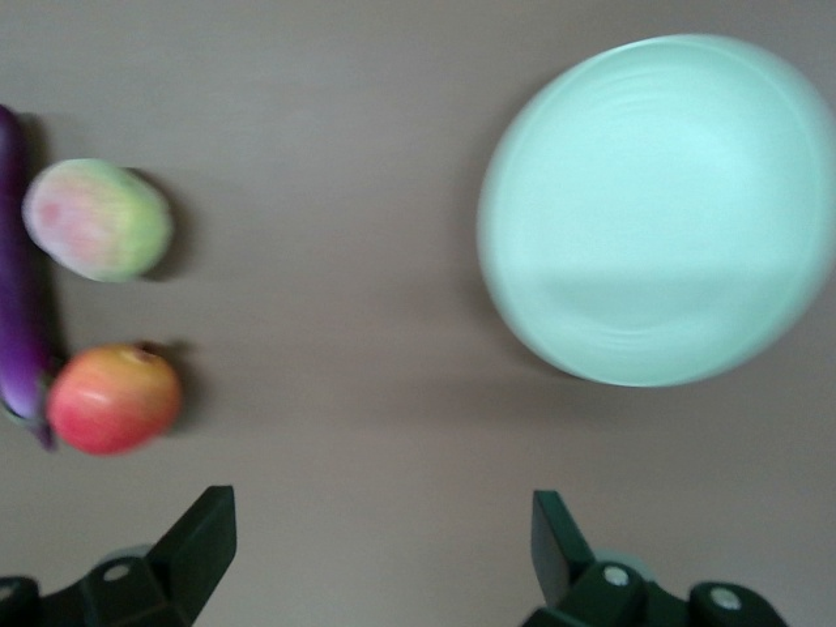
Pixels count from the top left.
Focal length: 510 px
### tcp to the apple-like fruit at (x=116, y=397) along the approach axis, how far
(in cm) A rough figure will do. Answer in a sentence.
Only counting the approach direction, the apple-like fruit at (x=116, y=397) is forward of the fingertip plane by 15 cm.

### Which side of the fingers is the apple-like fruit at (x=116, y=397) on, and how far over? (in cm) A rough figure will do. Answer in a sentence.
Measured left/right from the fingertips, the apple-like fruit at (x=116, y=397) sits 18 cm left.

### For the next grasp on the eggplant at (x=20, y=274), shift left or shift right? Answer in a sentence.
Relative to my fingers, the eggplant at (x=20, y=274) is on my left.

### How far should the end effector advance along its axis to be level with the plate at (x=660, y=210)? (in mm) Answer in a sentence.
Ignoring sideways offset, the plate at (x=660, y=210) is ahead of the fingertips along the tool axis by 192 mm.

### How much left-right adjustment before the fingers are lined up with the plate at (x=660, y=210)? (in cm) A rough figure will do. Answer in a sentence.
The lateral move that lines the hand up with the plate at (x=660, y=210) is 18 cm right.

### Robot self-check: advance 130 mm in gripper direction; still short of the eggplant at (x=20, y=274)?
yes

